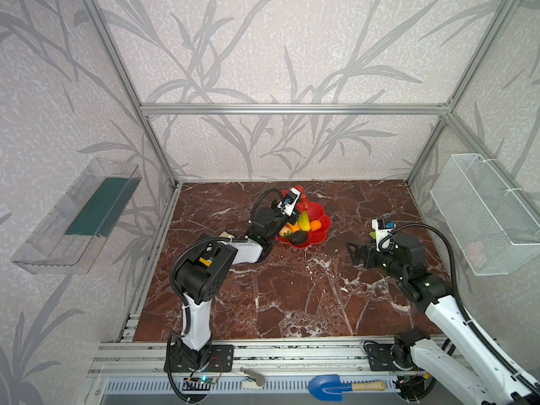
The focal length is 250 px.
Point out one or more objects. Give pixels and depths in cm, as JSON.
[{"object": "small grey bracket", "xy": [251, 379], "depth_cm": 71.7}, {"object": "green circuit board", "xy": [204, 383], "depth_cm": 72.8}]
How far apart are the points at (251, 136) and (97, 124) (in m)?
0.542
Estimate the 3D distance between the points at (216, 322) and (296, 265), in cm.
34.2
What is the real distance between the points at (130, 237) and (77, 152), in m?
0.361
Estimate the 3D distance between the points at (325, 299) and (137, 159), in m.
0.898
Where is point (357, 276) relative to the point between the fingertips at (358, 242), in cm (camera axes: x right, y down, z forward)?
3.6, 14.5, 12.4
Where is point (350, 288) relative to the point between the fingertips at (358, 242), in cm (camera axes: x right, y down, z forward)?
0.1, 17.9, 9.4
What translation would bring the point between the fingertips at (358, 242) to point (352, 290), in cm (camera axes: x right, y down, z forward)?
0.8, 18.8, 9.2
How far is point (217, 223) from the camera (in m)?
1.080
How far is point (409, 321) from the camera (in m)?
0.830
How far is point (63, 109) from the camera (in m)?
0.651
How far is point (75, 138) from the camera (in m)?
0.690
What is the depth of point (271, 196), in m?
1.185
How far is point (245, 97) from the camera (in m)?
0.945
